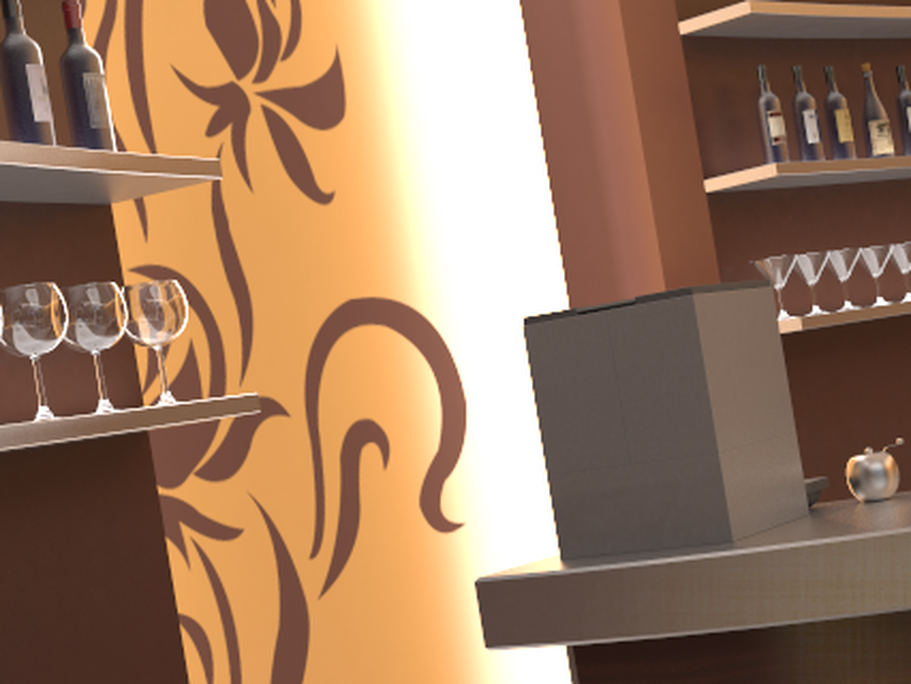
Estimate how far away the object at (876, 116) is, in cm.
568.7
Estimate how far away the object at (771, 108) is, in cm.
531.7
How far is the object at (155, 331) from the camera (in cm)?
334.4
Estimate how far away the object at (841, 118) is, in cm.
555.4
